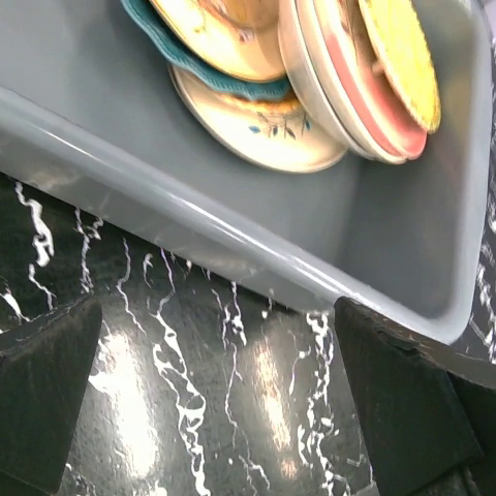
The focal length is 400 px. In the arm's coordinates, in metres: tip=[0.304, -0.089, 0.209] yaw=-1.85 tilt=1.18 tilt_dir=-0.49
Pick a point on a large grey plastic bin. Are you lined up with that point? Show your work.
Large grey plastic bin: pixel (52, 90)
Where the gripper would land if it went straight down: (109, 332)
Gap right in the picture ≈ -0.066 m
Gap up in the picture ≈ 0.200 m
Picture right, in the arm's axes = (cos(yaw), sin(yaw)) = (cos(-1.85), sin(-1.85)) = (-0.276, -0.961)
Picture up, in the arm's axes = (-sin(yaw), cos(yaw)) = (0.961, -0.276)
Move = gap right × picture right + gap up × picture up = -0.066 × (-0.276, -0.961) + 0.200 × (0.961, -0.276) = (0.210, 0.008) m
Goal = tip + move = (0.304, -0.089) + (0.210, 0.008) = (0.514, -0.081) m
Length of the move = √(0.210² + 0.008²) = 0.210 m
Lined up (within 0.02 m)? 0.210 ≥ 0.02, so no
